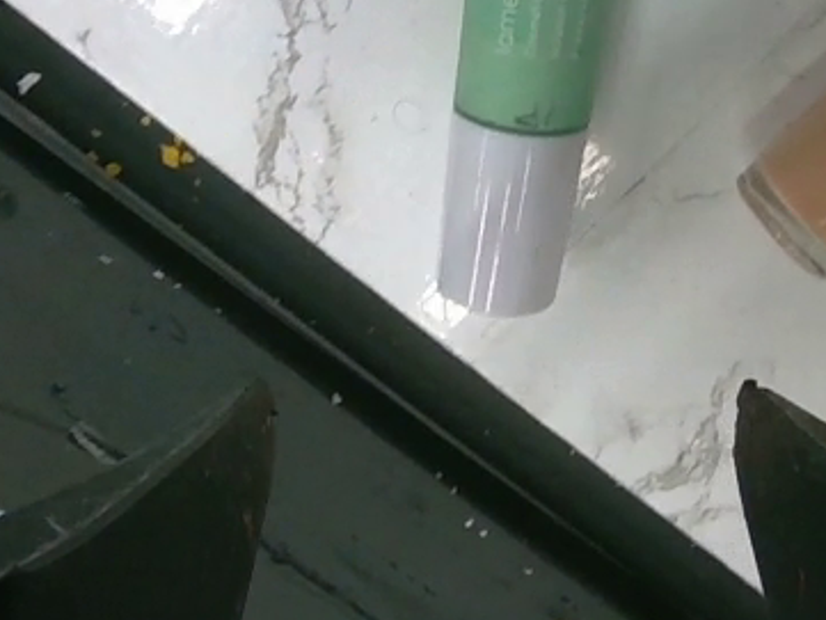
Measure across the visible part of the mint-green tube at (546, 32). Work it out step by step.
Actual span ≈ 2.8 cm
Endpoints: (463, 23), (599, 39)
Span in pixels = √((599 - 463)² + (39 - 23)²) = 137 px
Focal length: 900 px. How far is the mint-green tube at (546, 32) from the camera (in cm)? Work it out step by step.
Distance from the camera = focal length · actual span / span in pixels = 900 · 2.8 / 137 = 18.4 cm
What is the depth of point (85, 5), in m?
0.216
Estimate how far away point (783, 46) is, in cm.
20.4
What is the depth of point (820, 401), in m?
0.247
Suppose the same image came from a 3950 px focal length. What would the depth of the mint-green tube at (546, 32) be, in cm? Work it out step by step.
Distance from the camera = focal length · actual span / span in pixels = 3950 · 2.8 / 137 = 80.7 cm
